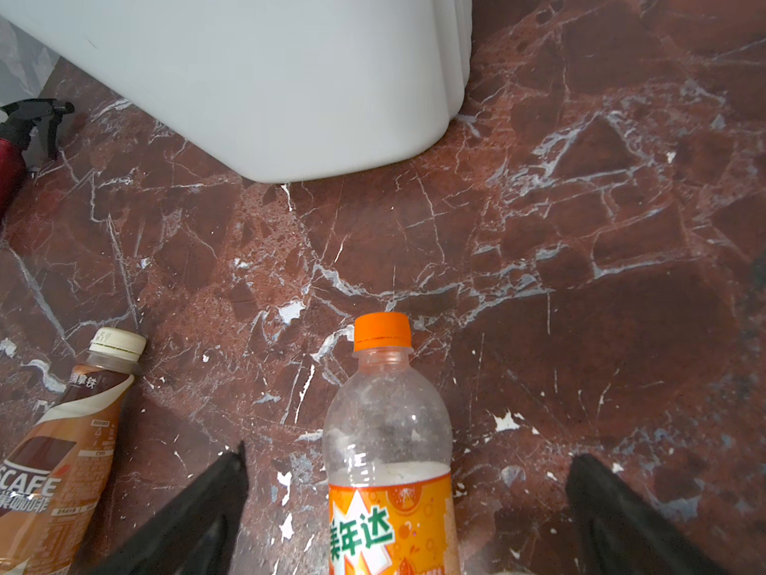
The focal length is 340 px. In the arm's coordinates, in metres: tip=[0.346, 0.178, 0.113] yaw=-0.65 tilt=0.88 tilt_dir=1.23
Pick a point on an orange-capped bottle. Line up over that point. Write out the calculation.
Orange-capped bottle: at (392, 439)
Going straight down, the gripper lands at: (448, 446)
Offset right in the picture ≈ -0.020 m
Offset up in the picture ≈ 0.003 m
Picture right, in the arm's axes = (cos(yaw), sin(yaw)) = (cos(-0.65), sin(-0.65)) = (0.796, -0.605)
Picture up, in the arm's axes = (-sin(yaw), cos(yaw)) = (0.605, 0.796)
Move = offset right × picture right + offset up × picture up = -0.020 × (0.796, -0.605) + 0.003 × (0.605, 0.796) = (-0.014, 0.014) m
Goal = tip + move = (0.346, 0.178) + (-0.014, 0.014) = (0.332, 0.192) m
Distance to move = √((-0.014)² + 0.014²) = 0.01980 m
Lined up to begin with (within 0.02 m)? 0.01980 < 0.02, so yes
